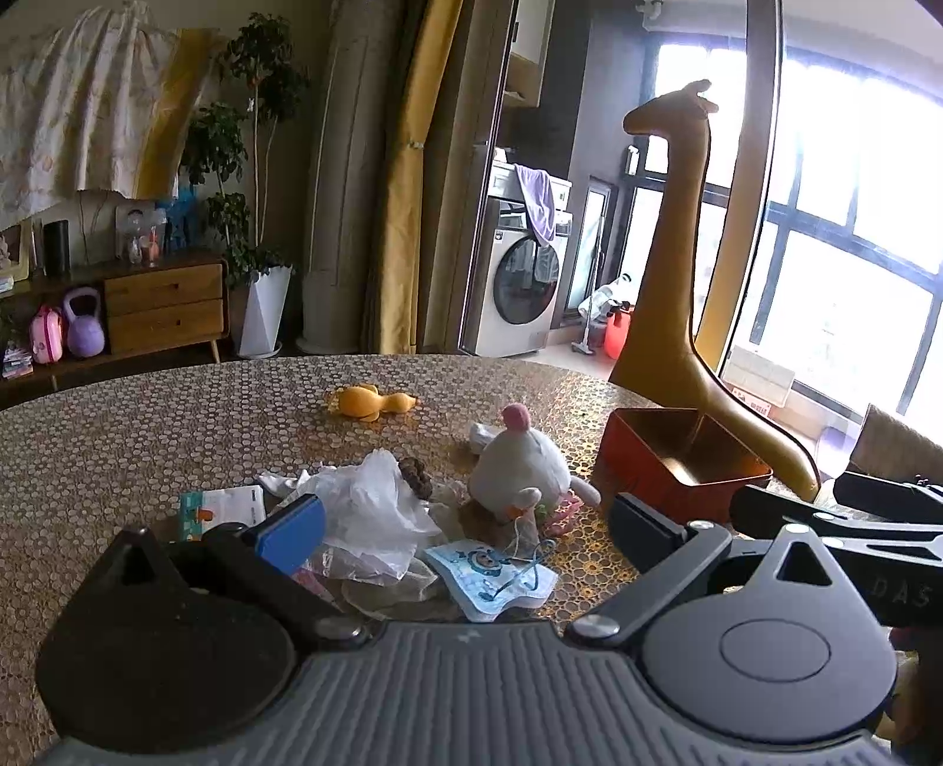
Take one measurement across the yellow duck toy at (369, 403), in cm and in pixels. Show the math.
Actual size ≈ 9.2 cm
Opposite edges: (338, 396), (404, 412)
Size in the image = √((404 − 338)² + (412 − 396)²) = 68 px
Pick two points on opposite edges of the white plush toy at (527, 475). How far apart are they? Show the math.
Actual size ≈ 9.1 cm
Opposite edges: (488, 510), (559, 449)
Size in the image = √((559 − 488)² + (510 − 449)²) = 94 px
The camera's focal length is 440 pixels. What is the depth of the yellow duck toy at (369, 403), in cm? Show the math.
Depth = focal length × actual size / size in the image = 440 × 9.2 / 68 = 59.5 cm
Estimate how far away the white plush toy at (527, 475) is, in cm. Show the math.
Depth = focal length × actual size / size in the image = 440 × 9.1 / 94 = 42.6 cm
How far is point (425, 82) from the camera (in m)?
1.401
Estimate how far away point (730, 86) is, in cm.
185.6
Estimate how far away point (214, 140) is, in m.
1.243
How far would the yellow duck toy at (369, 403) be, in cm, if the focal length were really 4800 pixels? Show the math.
Depth = focal length × actual size / size in the image = 4800 × 9.2 / 68 = 649.4 cm
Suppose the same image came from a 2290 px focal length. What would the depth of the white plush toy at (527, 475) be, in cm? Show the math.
Depth = focal length × actual size / size in the image = 2290 × 9.1 / 94 = 221.7 cm
